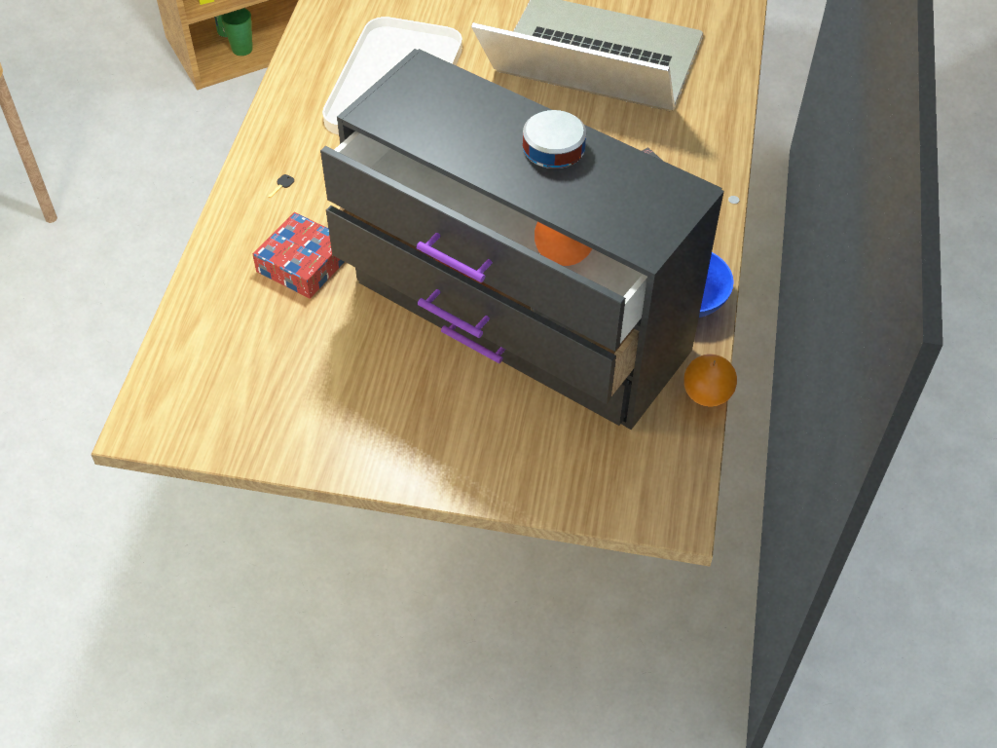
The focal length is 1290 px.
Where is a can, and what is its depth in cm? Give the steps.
Pixel: (554, 139)
Endpoints: (523, 139), (585, 139)
Size in pixels = 585 - 523 = 62 px
Real size ≈ 8.3 cm
Distance = focal length · real size / size in pixels = 1290 · 8.3 / 62 = 172.7 cm
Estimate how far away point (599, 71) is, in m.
2.196
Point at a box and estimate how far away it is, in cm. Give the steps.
Pixel: (298, 255)
Endpoints: (273, 232), (325, 281)
Size in pixels = √((325 - 273)² + (281 - 232)²) = 71 px
Real size ≈ 11.9 cm
Distance = focal length · real size / size in pixels = 1290 · 11.9 / 71 = 216.2 cm
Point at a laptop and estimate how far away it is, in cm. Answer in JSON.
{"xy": [592, 63], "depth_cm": 216.4}
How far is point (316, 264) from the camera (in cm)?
201.6
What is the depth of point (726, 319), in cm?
200.9
